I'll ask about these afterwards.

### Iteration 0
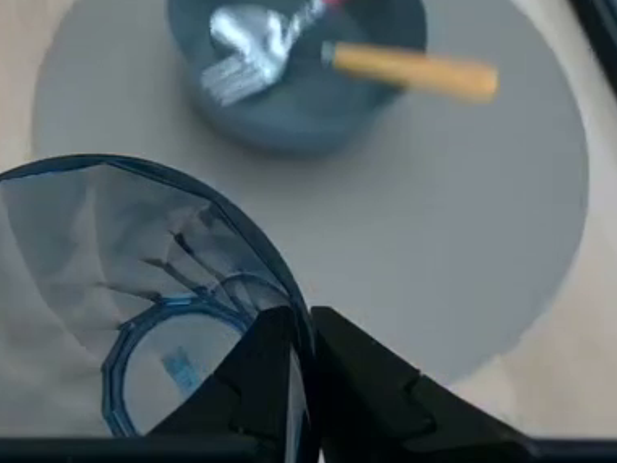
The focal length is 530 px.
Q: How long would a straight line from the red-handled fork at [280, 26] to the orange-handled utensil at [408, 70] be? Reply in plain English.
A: Estimated: 0.110 metres.
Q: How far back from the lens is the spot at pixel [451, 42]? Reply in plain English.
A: Estimated at 0.402 metres.
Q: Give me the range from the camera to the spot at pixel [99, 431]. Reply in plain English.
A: Looks like 0.127 metres.
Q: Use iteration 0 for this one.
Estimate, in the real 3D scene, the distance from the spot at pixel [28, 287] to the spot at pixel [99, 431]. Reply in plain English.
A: roughly 0.041 metres

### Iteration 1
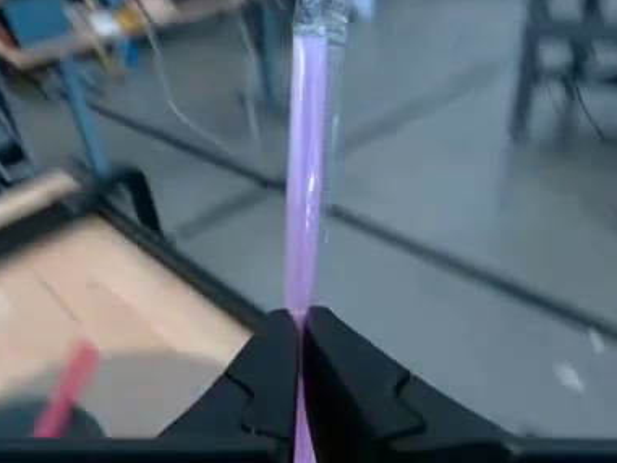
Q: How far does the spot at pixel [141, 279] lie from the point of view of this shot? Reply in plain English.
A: Roughly 0.580 metres.
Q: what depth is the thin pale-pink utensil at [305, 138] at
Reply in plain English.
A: 0.116 metres, roughly.
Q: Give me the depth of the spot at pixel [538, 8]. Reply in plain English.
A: Looks like 2.364 metres.
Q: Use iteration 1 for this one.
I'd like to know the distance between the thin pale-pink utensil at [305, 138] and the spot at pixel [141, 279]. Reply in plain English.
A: It comes to 0.507 metres.
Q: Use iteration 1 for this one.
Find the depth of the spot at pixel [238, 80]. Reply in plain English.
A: Around 3.642 metres.
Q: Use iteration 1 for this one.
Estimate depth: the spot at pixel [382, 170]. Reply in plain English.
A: Estimated at 2.464 metres.
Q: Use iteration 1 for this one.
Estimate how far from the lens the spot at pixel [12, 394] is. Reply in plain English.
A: Around 0.451 metres.
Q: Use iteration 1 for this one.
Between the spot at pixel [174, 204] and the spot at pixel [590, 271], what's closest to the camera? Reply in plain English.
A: The spot at pixel [590, 271] is nearer.
